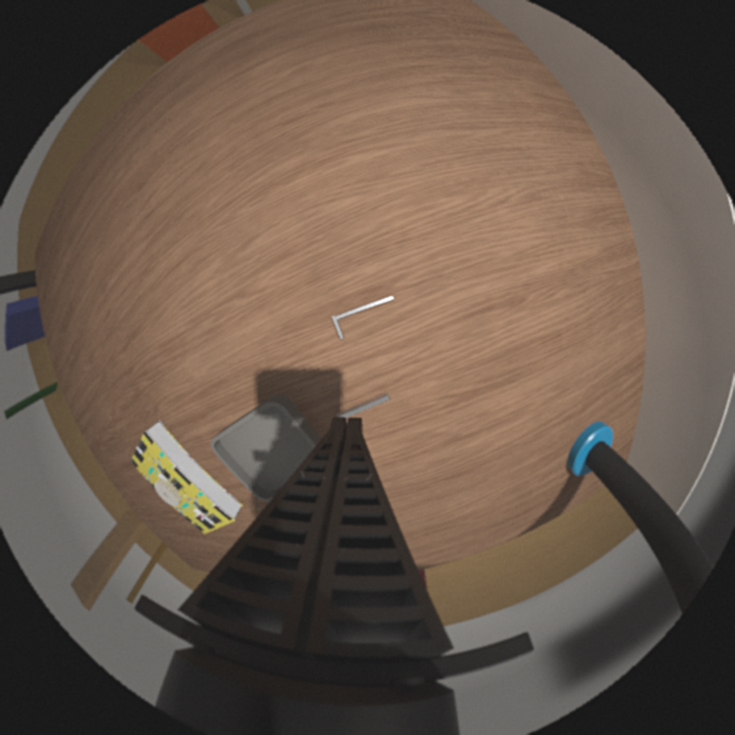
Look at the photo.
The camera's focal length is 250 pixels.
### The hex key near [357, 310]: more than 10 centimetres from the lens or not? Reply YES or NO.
YES

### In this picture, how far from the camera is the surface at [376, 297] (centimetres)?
approx. 21.5 centimetres

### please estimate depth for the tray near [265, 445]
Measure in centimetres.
approx. 26.5 centimetres

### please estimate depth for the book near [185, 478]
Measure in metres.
approx. 0.258 metres

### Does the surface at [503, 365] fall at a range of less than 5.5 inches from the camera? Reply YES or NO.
NO

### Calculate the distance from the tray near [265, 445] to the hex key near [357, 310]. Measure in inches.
approx. 7.3 inches

